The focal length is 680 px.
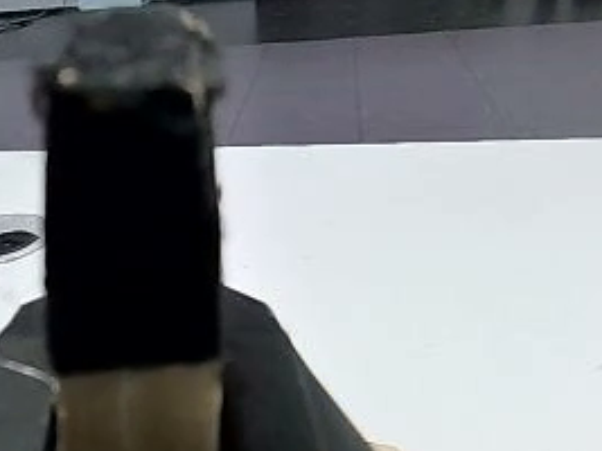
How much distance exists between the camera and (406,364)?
0.774ft

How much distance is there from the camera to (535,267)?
29.4 cm

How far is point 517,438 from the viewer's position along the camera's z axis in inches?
8.19

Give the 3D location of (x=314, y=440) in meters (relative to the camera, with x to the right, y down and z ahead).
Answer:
(0.001, 0.020, 0.065)

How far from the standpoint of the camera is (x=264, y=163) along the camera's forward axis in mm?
399

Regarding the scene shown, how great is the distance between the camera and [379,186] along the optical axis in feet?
1.198

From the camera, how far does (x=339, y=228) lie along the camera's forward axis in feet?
1.063

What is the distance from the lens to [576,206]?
34.0cm

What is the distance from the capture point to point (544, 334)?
0.253 meters

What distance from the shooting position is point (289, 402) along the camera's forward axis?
6.8cm
